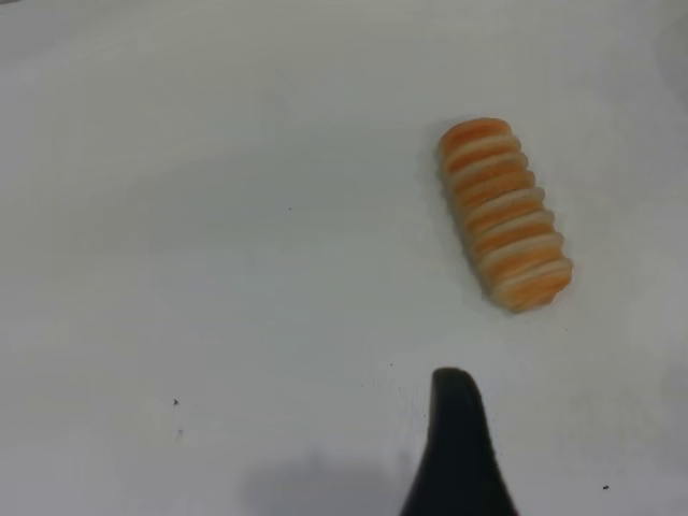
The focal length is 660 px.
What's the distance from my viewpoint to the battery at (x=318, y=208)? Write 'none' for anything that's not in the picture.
none
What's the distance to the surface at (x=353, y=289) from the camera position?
Its depth is about 0.487 m.
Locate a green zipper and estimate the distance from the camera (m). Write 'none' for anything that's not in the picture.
none
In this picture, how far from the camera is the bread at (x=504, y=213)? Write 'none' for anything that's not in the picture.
About 0.463 m from the camera.
